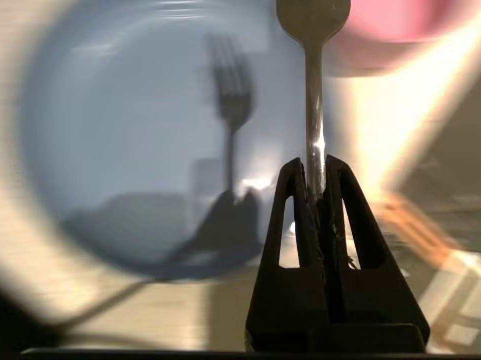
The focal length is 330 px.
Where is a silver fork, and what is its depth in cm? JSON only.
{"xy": [231, 68], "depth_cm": 22.6}
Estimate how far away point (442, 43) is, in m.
0.26
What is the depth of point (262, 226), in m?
0.23
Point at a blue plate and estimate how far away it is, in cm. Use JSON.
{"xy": [124, 129], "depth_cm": 21.7}
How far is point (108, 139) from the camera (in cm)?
21.5
